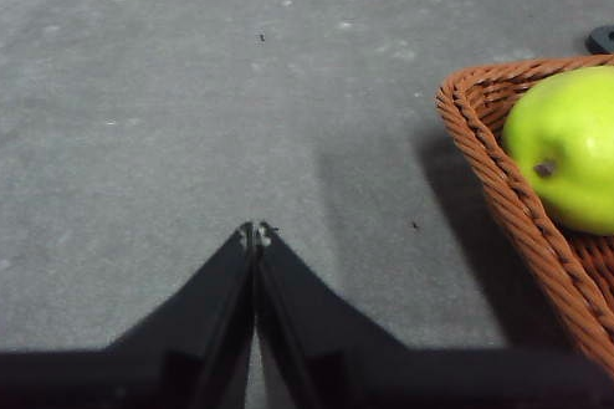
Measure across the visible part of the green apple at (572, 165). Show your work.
Actual size ≈ 6.9 cm
Opposite edges: (572, 70), (572, 228)
Size in the image = 228 − 70 = 158 px
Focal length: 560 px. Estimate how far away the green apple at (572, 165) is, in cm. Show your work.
Depth = focal length × actual size ÷ size in the image = 560 × 6.9 ÷ 158 = 24.5 cm
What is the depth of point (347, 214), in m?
0.30
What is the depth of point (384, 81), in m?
0.42
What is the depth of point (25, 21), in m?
0.59
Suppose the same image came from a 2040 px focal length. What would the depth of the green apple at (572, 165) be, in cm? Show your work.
Depth = focal length × actual size ÷ size in the image = 2040 × 6.9 ÷ 158 = 89.1 cm
